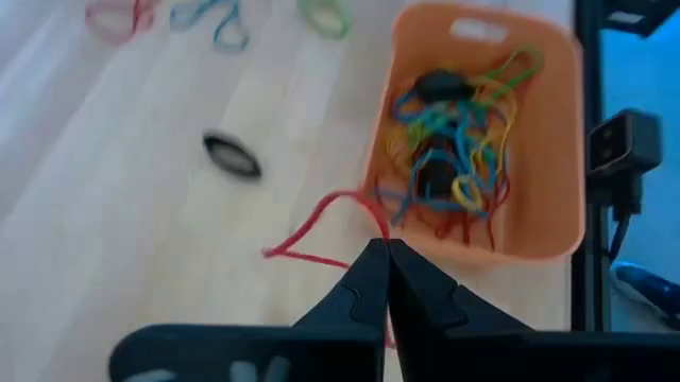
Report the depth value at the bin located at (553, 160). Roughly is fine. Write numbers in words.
Two hundred fifty-three millimetres

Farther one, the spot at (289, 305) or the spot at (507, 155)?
The spot at (507, 155)

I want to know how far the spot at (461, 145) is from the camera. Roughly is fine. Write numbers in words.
Two hundred fifty-six millimetres

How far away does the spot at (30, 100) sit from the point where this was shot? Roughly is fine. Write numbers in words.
Three hundred thirty-one millimetres

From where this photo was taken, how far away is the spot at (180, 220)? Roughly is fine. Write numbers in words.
Two hundred ninety millimetres

